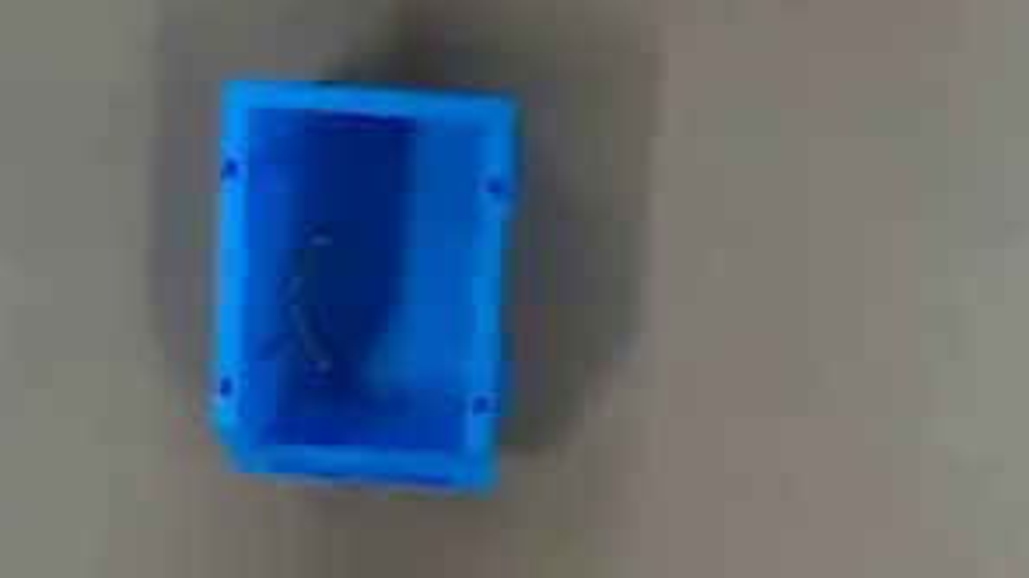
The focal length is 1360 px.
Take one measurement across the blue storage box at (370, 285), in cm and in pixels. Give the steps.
Physical size: about 11.2 cm
Edges: (217, 276), (500, 294)
Size in pixels = sqrt((500 - 217)^2 + (294 - 276)^2) = 284 px
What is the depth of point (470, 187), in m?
0.605
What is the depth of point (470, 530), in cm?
63.0
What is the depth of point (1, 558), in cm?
63.5
